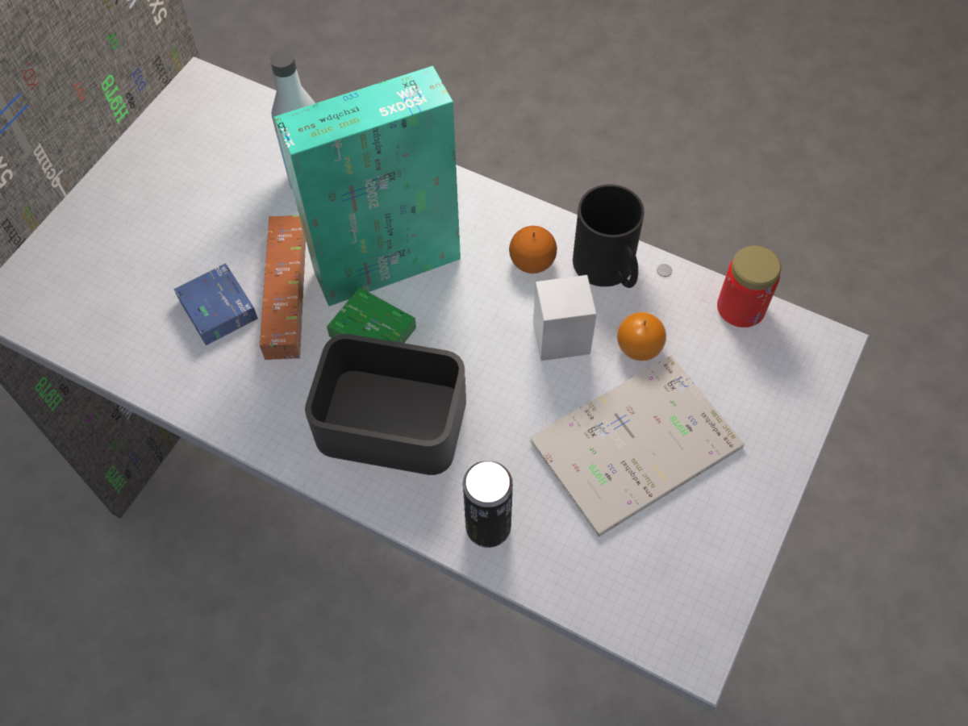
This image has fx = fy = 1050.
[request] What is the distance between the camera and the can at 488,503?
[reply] Roughly 110 cm from the viewpoint.
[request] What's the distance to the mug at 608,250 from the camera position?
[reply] Close to 132 cm.
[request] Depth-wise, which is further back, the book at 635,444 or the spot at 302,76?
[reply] The spot at 302,76 is the more distant one.
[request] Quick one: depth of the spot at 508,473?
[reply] The spot at 508,473 sits about 112 cm away.
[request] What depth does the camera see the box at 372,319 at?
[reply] 134 cm.
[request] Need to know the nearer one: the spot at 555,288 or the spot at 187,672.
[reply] The spot at 555,288 is the nearer one.
